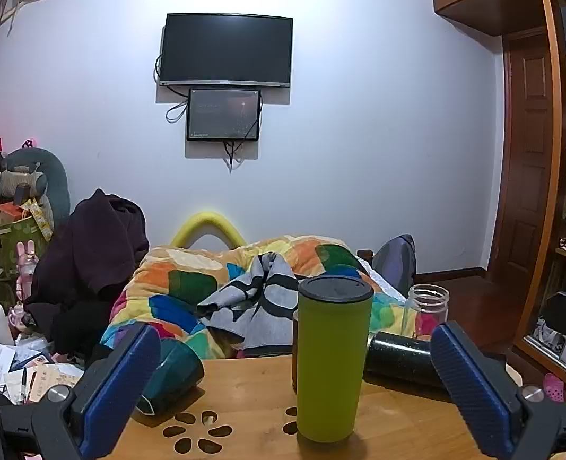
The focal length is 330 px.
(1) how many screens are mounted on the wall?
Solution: there are two screens on the wall.
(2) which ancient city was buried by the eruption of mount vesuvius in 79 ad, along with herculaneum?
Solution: pompeii
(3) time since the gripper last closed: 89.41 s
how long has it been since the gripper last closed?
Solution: it's been 89.41 s since the gripper last closed.
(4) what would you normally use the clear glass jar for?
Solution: storing food or small items
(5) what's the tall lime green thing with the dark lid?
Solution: it looks like a tumbler standing upright.
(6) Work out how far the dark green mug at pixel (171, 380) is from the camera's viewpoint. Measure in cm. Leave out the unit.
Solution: 33.2
